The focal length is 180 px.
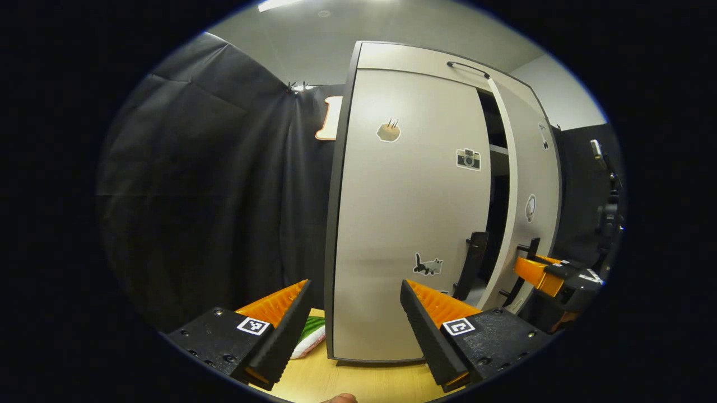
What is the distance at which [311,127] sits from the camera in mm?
913

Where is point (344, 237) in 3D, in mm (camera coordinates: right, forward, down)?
(-21, 268, 57)

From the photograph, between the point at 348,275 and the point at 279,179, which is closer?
the point at 348,275

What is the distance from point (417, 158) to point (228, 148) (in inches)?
22.78

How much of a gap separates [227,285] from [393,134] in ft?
2.44

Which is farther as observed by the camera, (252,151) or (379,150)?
(252,151)

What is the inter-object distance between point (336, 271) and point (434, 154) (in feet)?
0.87

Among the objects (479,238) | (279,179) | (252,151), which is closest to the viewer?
(479,238)

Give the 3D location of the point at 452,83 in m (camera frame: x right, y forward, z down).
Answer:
(0.189, 0.239, -0.275)

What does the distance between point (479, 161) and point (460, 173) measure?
0.05 meters

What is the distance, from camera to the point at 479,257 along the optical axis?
21.6 cm

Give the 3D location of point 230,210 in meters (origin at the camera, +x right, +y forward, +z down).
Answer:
(-0.444, 0.512, 0.022)

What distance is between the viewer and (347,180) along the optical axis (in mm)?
264

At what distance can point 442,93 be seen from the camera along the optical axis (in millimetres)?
243

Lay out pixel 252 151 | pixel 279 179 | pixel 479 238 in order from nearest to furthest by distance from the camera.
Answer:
1. pixel 479 238
2. pixel 252 151
3. pixel 279 179

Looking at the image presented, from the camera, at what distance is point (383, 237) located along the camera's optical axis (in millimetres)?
264

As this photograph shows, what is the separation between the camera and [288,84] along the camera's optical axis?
770mm

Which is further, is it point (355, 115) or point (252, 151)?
point (252, 151)

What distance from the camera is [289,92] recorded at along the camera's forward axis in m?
0.78

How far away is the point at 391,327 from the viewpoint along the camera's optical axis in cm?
27.2

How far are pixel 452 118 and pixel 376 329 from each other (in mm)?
474

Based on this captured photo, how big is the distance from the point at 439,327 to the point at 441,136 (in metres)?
0.28

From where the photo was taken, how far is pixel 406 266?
26.3 cm
